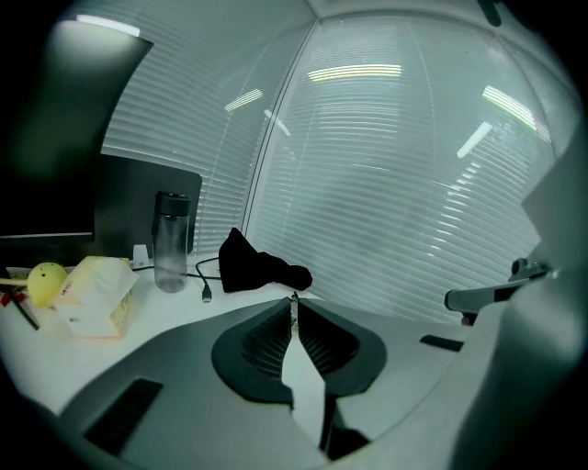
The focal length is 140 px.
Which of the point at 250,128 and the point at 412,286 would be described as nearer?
the point at 412,286

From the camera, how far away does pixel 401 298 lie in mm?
305

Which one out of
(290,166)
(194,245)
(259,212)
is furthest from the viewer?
(259,212)

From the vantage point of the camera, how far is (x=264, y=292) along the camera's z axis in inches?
12.99

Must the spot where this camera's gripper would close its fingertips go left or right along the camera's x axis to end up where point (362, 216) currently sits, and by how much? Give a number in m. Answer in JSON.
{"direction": "right", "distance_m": 0.184}

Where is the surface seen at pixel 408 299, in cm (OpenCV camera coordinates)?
(31.3, 18.2, 29.6)

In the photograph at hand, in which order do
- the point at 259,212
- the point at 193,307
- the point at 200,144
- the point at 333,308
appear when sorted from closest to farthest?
the point at 333,308, the point at 193,307, the point at 200,144, the point at 259,212

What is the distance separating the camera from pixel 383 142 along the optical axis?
12.73 inches

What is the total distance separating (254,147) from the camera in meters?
0.508

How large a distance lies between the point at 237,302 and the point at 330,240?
30.2 cm

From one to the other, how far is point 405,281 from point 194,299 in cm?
50.7

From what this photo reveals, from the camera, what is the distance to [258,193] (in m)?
0.552

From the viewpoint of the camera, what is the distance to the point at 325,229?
1.382 feet

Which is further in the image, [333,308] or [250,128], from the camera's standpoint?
[250,128]

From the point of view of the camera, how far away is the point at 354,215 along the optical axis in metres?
0.377

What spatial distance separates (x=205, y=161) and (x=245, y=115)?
0.805 ft

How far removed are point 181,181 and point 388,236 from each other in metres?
0.546

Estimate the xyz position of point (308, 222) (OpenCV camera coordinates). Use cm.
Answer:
(4.6, -3.7, 45.2)

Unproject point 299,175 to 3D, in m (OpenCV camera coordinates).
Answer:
(0.017, -0.206, 0.469)

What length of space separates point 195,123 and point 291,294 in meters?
0.568

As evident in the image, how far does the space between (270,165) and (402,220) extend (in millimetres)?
509

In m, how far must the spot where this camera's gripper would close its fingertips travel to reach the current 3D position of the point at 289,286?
0.292

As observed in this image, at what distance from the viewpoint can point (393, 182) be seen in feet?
1.045

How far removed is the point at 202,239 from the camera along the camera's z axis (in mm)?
436

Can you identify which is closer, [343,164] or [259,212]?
[343,164]

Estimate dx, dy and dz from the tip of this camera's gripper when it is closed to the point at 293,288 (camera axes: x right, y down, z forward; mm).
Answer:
(-10, 104, 268)

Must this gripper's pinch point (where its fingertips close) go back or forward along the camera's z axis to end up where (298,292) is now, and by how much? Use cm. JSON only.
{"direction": "forward", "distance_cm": 25.6}
